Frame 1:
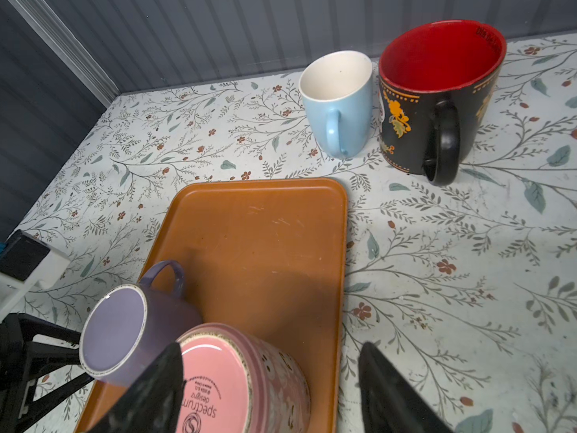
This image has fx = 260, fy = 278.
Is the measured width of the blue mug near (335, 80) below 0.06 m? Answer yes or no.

no

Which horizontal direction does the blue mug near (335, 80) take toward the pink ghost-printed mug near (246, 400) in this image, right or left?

left

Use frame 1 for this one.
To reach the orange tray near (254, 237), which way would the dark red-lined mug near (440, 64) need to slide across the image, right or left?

left

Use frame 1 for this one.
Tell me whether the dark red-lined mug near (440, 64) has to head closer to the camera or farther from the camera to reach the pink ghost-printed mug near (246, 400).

closer

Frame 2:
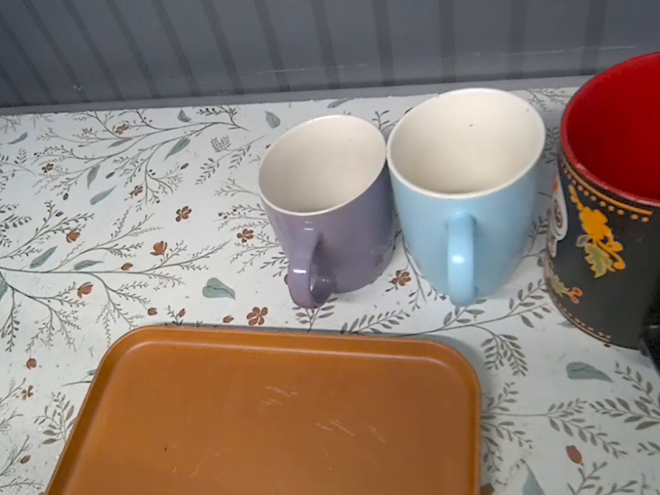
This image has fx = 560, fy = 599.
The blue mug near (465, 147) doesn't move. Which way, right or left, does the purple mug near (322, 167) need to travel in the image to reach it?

right

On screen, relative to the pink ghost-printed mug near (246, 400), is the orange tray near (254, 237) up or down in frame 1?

up

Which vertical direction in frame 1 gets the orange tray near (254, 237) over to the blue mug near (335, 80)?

up

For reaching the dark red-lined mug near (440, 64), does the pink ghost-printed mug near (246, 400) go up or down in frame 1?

up

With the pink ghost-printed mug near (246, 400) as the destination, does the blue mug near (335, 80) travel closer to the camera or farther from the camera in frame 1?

closer

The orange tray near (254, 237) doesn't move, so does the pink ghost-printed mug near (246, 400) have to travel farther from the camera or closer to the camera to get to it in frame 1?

farther

